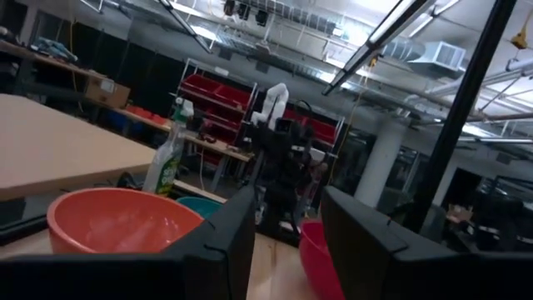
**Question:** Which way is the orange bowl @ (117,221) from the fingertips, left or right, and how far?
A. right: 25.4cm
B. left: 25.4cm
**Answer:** B

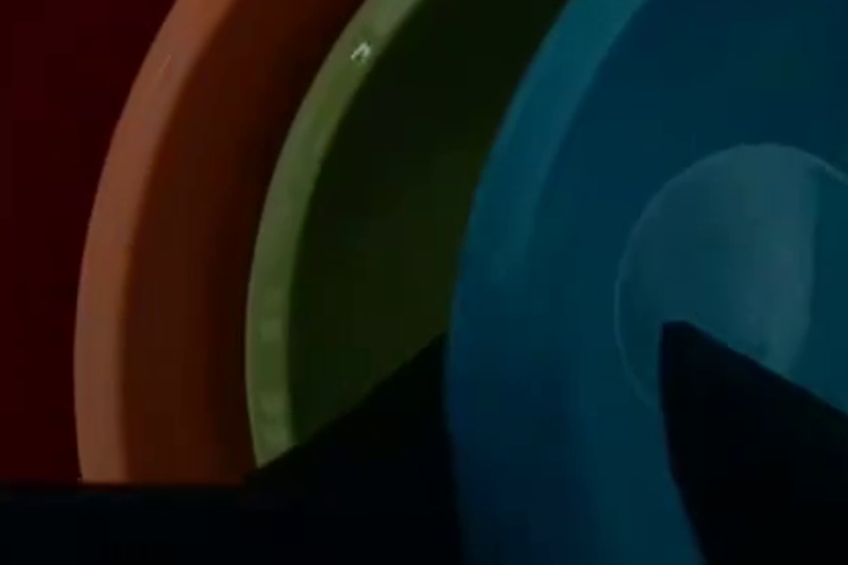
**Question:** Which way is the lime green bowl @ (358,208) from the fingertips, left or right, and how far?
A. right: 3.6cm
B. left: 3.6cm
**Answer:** B

